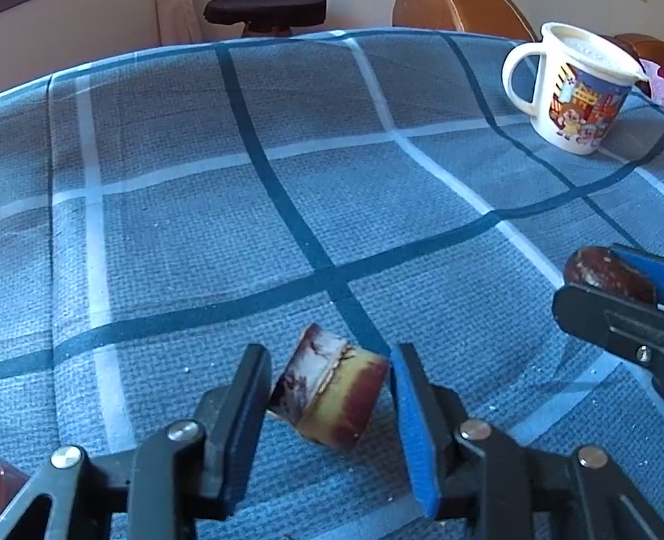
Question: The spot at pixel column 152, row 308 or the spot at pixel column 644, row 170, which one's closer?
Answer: the spot at pixel column 152, row 308

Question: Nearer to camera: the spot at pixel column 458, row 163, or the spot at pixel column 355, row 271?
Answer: the spot at pixel column 355, row 271

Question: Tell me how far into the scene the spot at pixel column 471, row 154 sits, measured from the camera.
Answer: ~27.8 cm

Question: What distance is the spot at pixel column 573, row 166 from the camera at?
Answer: ~28.6 cm

